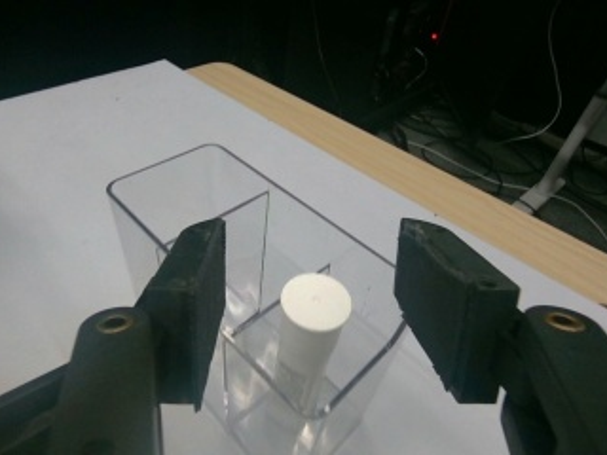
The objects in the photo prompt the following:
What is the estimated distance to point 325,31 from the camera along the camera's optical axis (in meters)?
1.384

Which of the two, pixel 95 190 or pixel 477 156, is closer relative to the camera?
pixel 95 190

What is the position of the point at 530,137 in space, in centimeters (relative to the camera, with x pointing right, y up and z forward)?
(88.5, 35.3, 167.5)

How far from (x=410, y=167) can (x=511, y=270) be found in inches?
6.31

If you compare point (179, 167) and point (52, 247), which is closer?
point (179, 167)

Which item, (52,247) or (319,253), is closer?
(319,253)

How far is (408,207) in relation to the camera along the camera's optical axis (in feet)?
1.144

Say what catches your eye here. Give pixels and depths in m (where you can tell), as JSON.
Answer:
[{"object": "clear plastic box", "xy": [186, 200]}, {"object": "white cylinder", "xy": [312, 328], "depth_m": 0.144}]

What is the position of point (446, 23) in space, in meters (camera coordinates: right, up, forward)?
(0.595, 0.853, 1.760)

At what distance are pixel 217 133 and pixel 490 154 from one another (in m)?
1.514

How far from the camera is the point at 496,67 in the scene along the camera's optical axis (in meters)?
1.445

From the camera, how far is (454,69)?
1713 millimetres

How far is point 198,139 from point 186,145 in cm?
1.5

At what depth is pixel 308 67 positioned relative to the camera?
58.32 inches

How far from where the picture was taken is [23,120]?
0.385 metres

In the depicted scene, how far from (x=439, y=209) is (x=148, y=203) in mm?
273

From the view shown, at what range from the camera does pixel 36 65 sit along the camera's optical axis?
1.984 ft

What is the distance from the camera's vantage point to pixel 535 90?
5.321 feet
